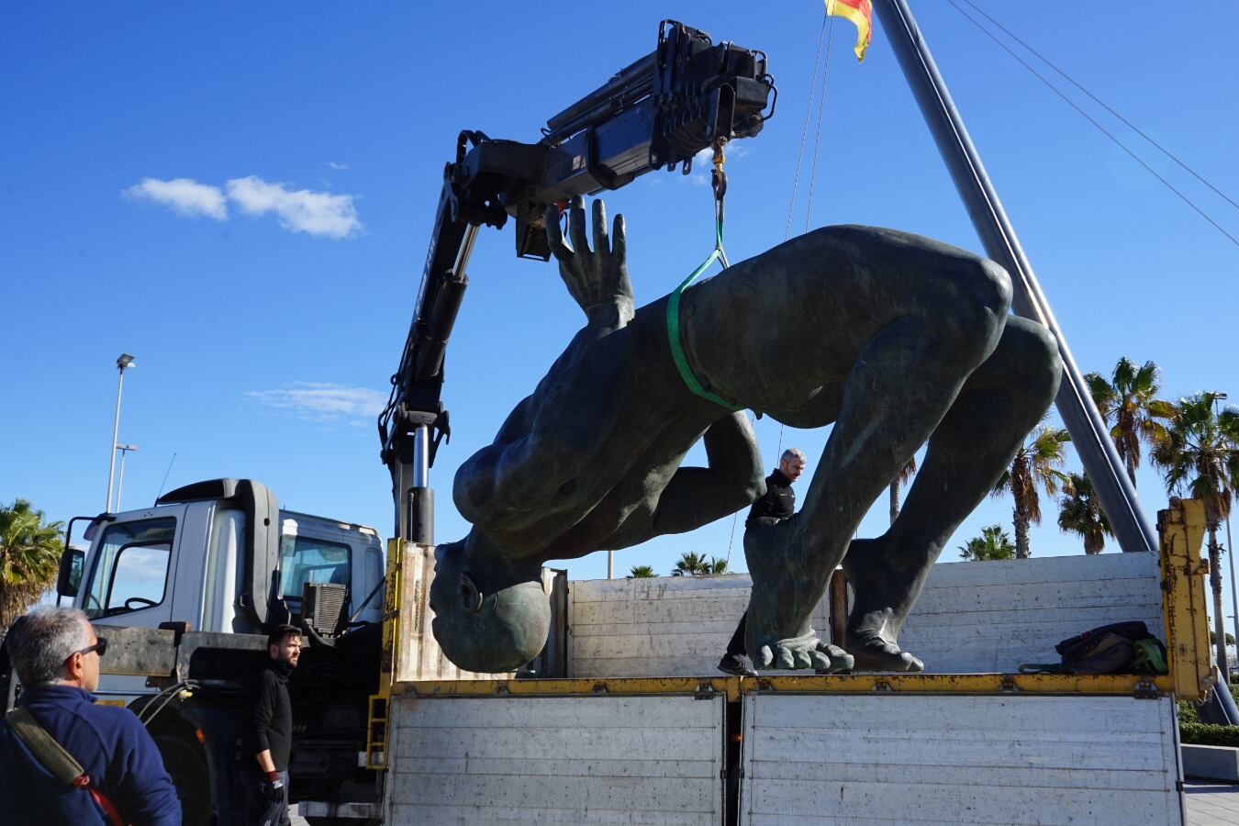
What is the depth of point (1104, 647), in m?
3.70
